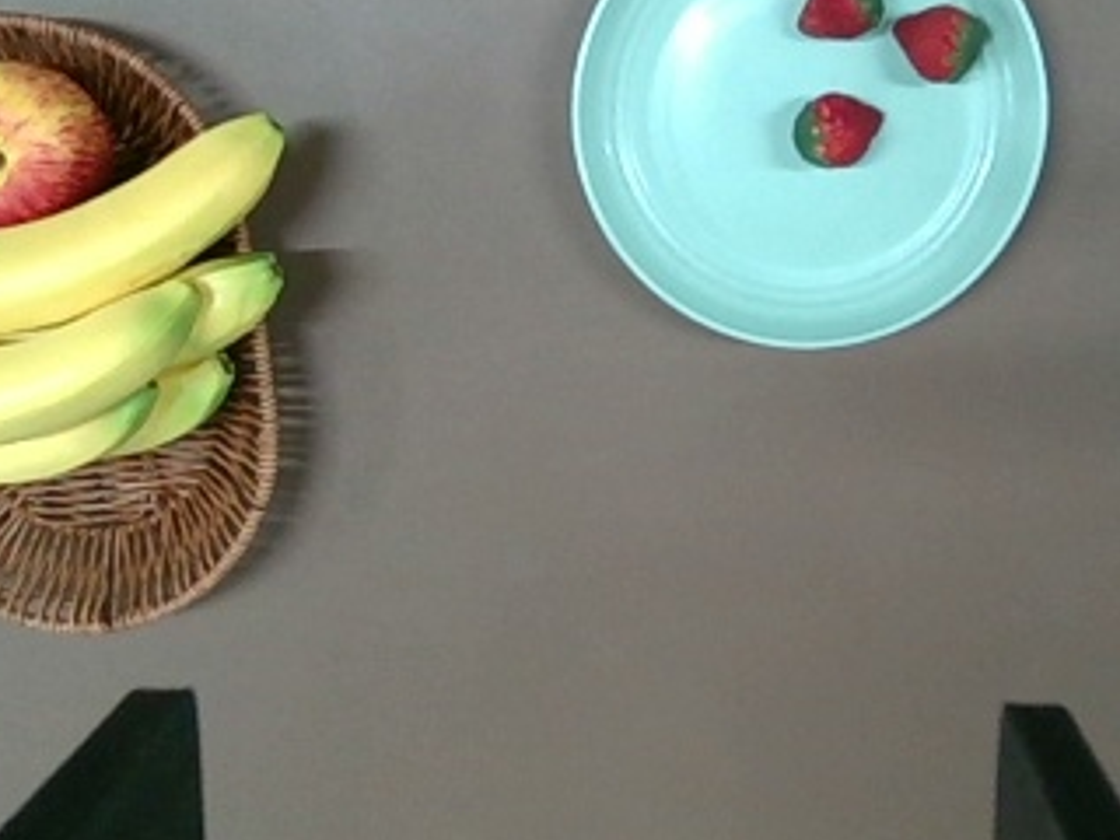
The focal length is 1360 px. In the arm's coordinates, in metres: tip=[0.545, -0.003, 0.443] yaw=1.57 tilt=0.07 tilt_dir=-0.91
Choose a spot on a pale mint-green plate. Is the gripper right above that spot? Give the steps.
Pale mint-green plate: at (771, 250)
Spot straight below the gripper: (718, 278)
Gap right in the picture ≈ 0.023 m
Gap up in the picture ≈ 0.012 m
Picture right, in the arm's axes = (cos(yaw), sin(yaw)) = (cos(1.57), sin(1.57)) = (0.001, 1.000)
Picture up, in the arm's axes = (-sin(yaw), cos(yaw)) = (-1.000, 0.001)
Move = gap right × picture right + gap up × picture up = 0.023 × (0.001, 1.000) + 0.012 × (-1.000, 0.001) = (-0.012, 0.023) m
New position = tip + move = (0.545, -0.003) + (-0.012, 0.023) = (0.533, 0.020) m
Length of the move = √((-0.012)² + 0.023²) = 0.026 m
Lined up (within 0.02 m)? 0.026 ≥ 0.02, so no
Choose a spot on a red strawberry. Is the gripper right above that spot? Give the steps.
Red strawberry: at (834, 127)
Spot straight below the gripper: (718, 278)
Gap right in the picture ≈ 0.050 m
Gap up in the picture ≈ 0.066 m
Picture right, in the arm's axes = (cos(yaw), sin(yaw)) = (cos(1.57), sin(1.57)) = (0.001, 1.000)
Picture up, in the arm's axes = (-sin(yaw), cos(yaw)) = (-1.000, 0.001)
Move = gap right × picture right + gap up × picture up = 0.050 × (0.001, 1.000) + 0.066 × (-1.000, 0.001) = (-0.066, 0.050) m
New position = tip + move = (0.545, -0.003) + (-0.066, 0.050) = (0.479, 0.047) m
Length of the move = √((-0.066)² + 0.050²) = 0.083 m
Lined up (within 0.02 m)? 0.083 ≥ 0.02, so no
